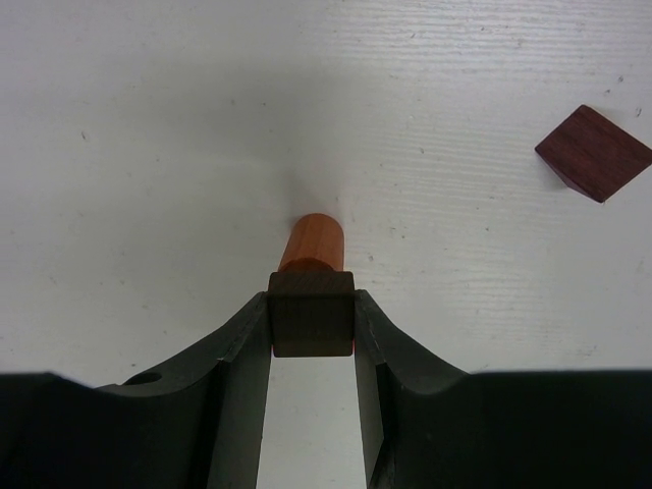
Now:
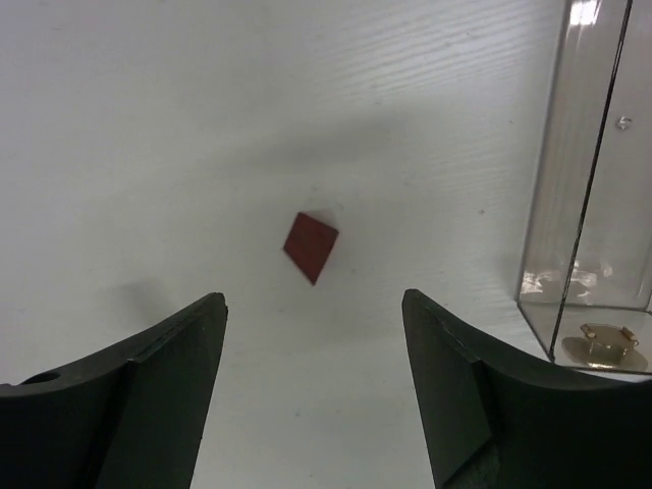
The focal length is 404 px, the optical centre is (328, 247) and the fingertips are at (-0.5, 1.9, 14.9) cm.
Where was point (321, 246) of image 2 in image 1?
[627, 155]
